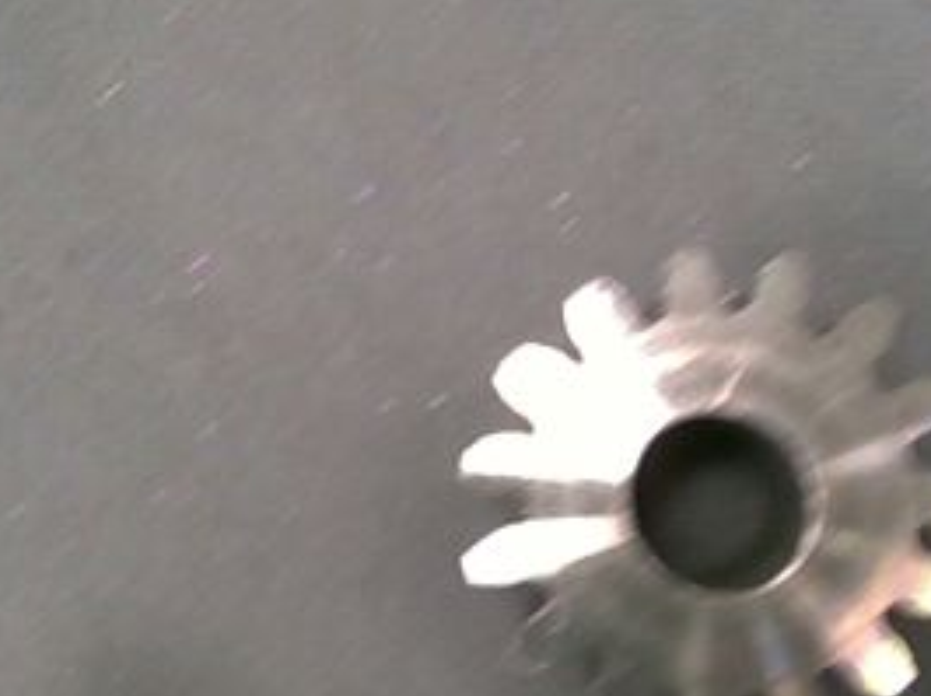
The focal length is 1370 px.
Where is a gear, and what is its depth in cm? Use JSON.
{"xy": [719, 477], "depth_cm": 13.0}
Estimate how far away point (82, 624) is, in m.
0.135
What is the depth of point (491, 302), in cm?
13.6
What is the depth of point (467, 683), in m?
0.133
